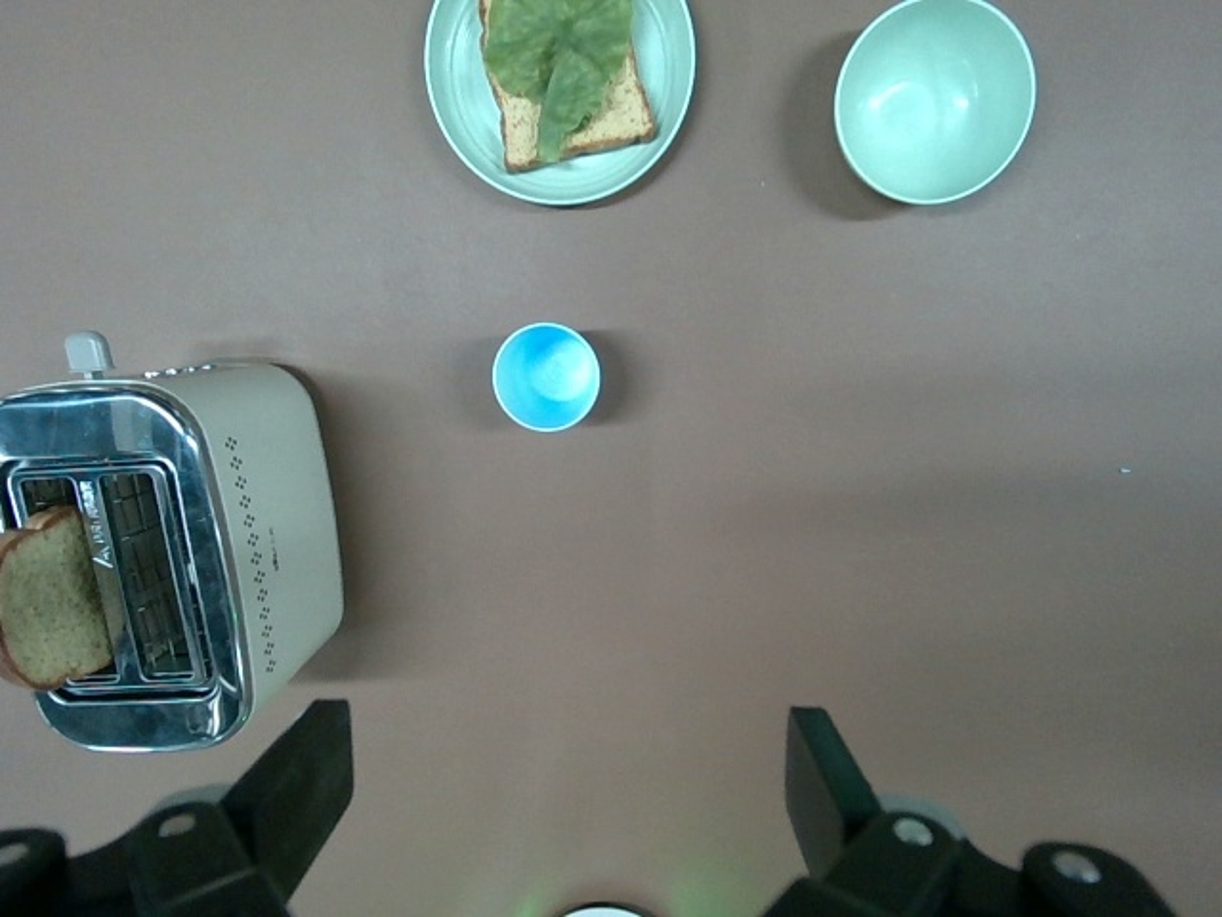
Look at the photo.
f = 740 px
quick one: does the light-blue cup at pixel column 545, row 367 move right or left to get to the green bowl at pixel column 936, row 90? Return JSON. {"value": "right"}
Is the light-blue cup at pixel column 545, row 367 wider than what fits between fingers that open to 10 cm? Return JSON. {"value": false}
The green bowl at pixel column 936, row 90 won't move. To reach it, does the light-blue cup at pixel column 545, row 367 go up or down in the image? Return JSON. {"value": "up"}
